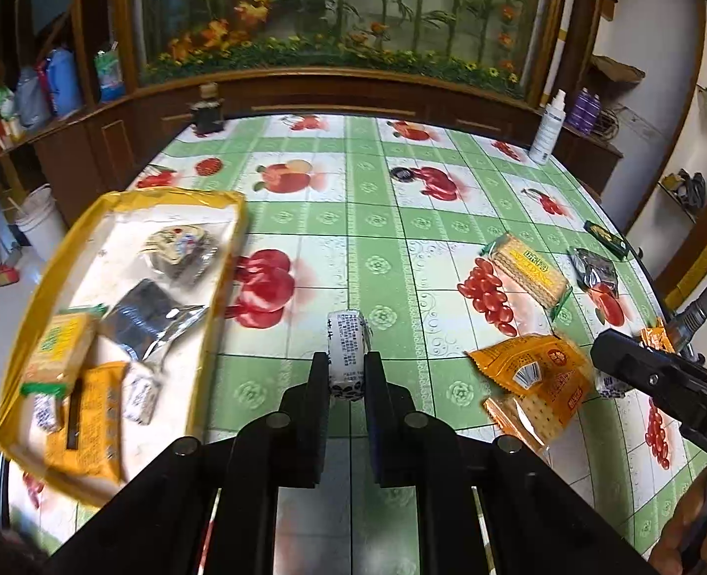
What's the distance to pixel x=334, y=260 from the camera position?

Depth: 28.7 centimetres.

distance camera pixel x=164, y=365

19.7 centimetres or so.

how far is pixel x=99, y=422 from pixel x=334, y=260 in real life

Looks like 24.6 centimetres.

